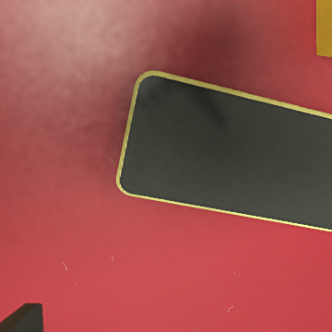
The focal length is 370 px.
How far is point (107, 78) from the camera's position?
7.81 inches

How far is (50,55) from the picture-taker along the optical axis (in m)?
0.19

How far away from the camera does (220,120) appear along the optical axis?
0.656 ft

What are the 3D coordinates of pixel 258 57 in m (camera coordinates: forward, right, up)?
(0.198, 0.050, 0.058)

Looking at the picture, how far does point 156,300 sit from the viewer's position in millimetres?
247

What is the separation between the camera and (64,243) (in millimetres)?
229

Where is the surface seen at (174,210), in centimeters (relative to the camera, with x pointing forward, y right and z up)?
(22.6, 0.6, -2.7)

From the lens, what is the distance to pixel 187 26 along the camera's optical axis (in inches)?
7.53

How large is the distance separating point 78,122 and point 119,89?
2.8cm

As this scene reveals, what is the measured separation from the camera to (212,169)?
0.21 meters

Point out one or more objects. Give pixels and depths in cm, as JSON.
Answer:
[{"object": "phone", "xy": [242, 153], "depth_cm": 20.7}]

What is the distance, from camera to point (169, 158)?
20.6 centimetres
